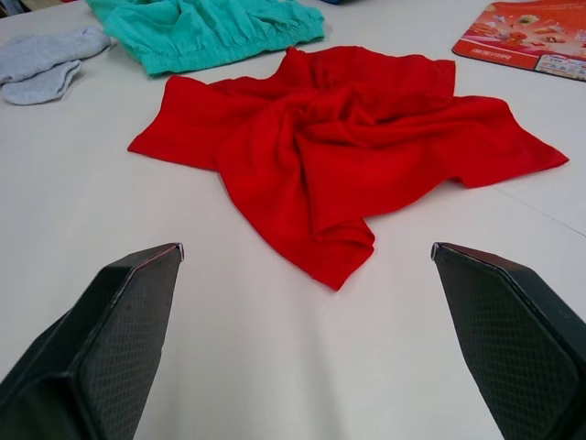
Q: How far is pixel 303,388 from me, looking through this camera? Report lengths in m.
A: 0.187 metres
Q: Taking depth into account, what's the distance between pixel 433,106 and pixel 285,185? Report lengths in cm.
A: 15.2 centimetres
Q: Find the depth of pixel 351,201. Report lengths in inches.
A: 10.2 inches
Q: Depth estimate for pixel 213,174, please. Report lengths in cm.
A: 30.7 centimetres
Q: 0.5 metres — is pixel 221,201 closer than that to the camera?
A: yes
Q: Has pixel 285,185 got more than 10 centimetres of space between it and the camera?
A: yes
